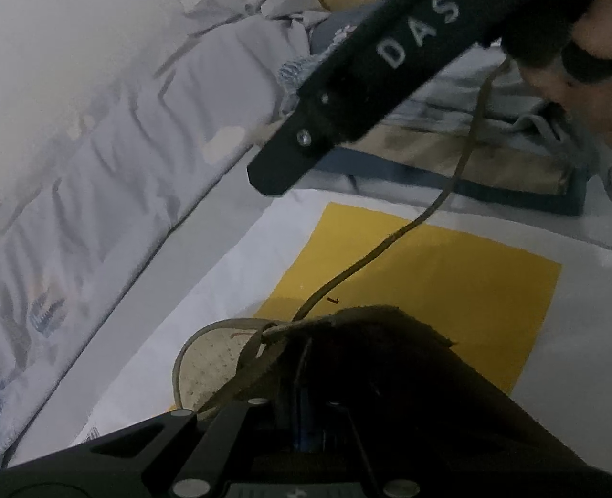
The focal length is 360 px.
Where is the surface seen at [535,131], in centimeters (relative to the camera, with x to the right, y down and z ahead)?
(17.7, -9.7, 22.5)

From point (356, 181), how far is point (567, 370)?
26.9 centimetres

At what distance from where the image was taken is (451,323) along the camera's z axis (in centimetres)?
18.7

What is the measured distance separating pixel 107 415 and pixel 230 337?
0.154 metres

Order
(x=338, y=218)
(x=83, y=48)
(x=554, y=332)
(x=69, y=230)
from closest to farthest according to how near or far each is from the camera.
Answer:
(x=554, y=332) → (x=338, y=218) → (x=69, y=230) → (x=83, y=48)

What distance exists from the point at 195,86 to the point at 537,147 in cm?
69.9

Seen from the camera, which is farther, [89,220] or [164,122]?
[164,122]

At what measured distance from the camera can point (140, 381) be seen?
0.867ft

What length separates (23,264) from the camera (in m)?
0.549

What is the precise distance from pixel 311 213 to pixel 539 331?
0.210 metres

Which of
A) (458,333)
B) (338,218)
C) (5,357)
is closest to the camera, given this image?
(458,333)

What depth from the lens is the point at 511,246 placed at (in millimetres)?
193

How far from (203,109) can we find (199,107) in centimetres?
1.0

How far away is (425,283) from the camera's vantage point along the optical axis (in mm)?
214

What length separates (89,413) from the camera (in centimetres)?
29.5

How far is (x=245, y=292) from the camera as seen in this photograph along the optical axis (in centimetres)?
29.4

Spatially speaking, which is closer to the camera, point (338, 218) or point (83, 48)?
point (338, 218)

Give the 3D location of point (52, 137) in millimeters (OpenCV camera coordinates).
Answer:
(-815, -398, 910)

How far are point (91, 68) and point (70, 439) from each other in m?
1.209

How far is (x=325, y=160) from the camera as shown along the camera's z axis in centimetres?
36.6

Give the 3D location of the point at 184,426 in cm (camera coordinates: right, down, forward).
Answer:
(-3.1, 4.4, 7.8)

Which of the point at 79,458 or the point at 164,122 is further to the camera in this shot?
the point at 164,122

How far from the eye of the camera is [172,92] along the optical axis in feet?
2.332
